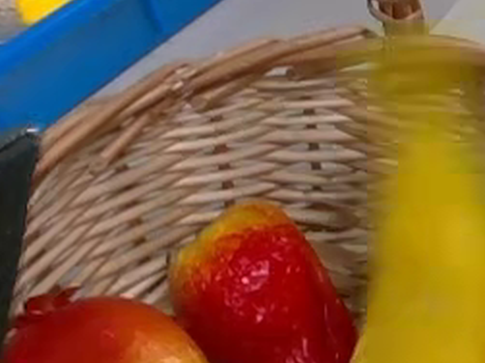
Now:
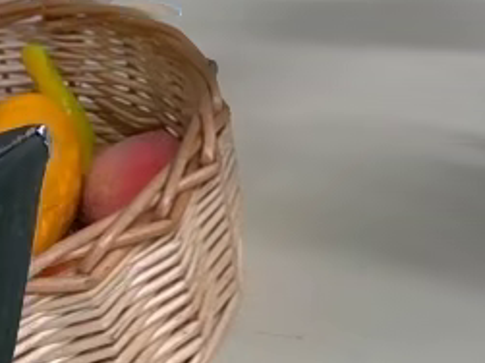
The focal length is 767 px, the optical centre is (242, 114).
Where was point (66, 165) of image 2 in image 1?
[422, 356]
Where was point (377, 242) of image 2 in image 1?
out of view
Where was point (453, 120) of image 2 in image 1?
out of view
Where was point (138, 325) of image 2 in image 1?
out of view
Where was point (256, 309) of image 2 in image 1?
out of view
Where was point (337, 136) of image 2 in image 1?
out of view
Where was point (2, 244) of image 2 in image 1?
on the gripper
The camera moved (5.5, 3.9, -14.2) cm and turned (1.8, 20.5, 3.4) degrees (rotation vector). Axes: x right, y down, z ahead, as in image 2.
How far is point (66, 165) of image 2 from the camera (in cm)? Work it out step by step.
Same point in image 1: (422, 356)
Lens distortion: small
With the camera's turn undone = (422, 356) rotated by (-1.8, -20.5, -3.4) degrees = (159, 374)
Parallax in y = 374 - 165 = 209 px
Pixels from centre = 374 - 114 = 260 px
Depth = (focal length × move down - pixels from centre × move ahead) / parallax = (767 × 3.9 - 260 × (-14.2)) / 209 = (2991.3 - (-3692)) / 209 = 6683.3 / 209 = 32.0 cm
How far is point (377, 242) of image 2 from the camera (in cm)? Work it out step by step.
Same point in image 1: out of view, so can't triangulate
Estimated depth ≈ 35.3 cm
